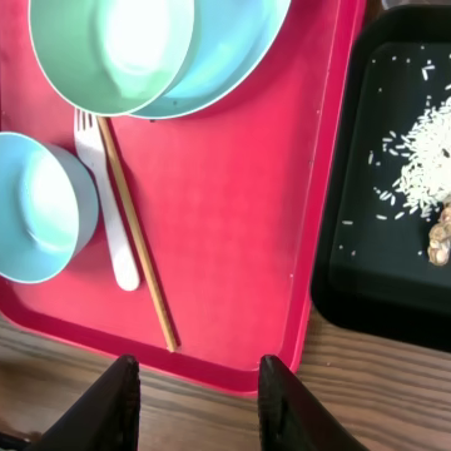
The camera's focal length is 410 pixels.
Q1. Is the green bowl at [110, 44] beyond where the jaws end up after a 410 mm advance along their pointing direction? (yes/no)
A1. no

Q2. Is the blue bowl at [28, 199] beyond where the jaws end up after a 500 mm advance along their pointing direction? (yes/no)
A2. no

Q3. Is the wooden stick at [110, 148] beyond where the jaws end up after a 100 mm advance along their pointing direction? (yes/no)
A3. yes

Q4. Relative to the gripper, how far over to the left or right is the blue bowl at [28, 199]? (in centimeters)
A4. 15.3 cm left

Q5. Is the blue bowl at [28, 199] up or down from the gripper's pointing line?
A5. down

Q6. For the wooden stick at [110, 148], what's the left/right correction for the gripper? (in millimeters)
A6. 70 mm left

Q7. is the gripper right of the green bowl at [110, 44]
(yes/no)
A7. yes

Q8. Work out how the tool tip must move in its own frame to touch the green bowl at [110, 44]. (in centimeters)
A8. 6.7 cm left; 6.8 cm up; 25.8 cm forward

